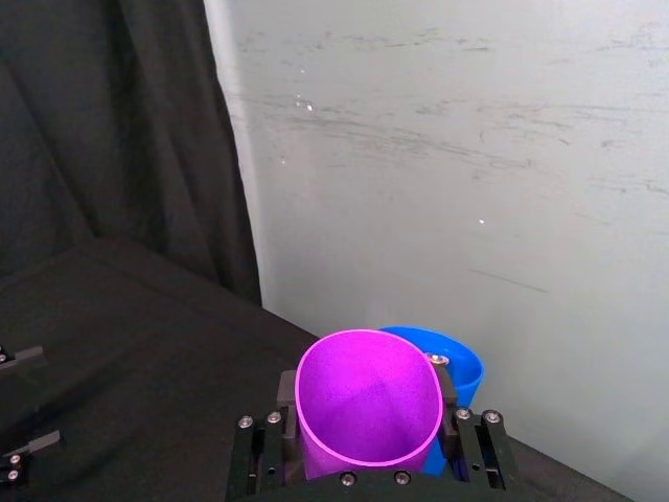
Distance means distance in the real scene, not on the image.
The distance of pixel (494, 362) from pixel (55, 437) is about 64.9 centimetres.
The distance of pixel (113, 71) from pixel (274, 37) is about 26.9 centimetres.
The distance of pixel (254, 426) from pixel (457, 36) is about 52.7 centimetres.
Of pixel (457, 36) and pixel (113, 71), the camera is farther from pixel (113, 71).
